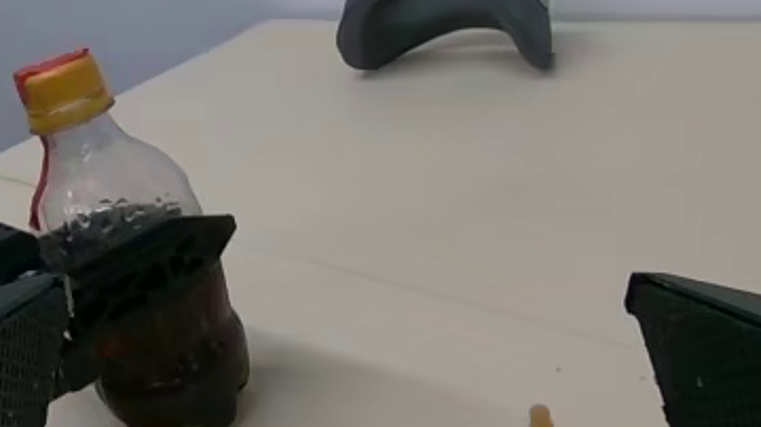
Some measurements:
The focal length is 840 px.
Q: For this image, determine the depth of the cap near (62, 89).
A: It's about 27.7 cm away.
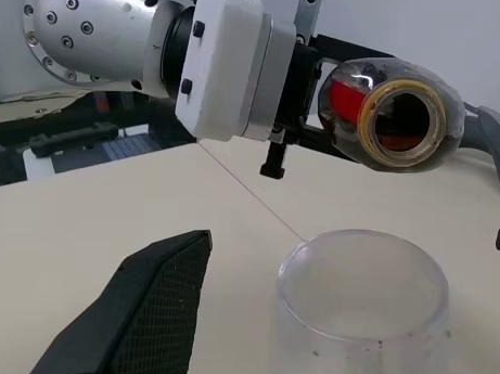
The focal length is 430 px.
Q: For this image, determine the depth of the emptied bottle near (388, 113).
A: It's about 14.8 cm away.
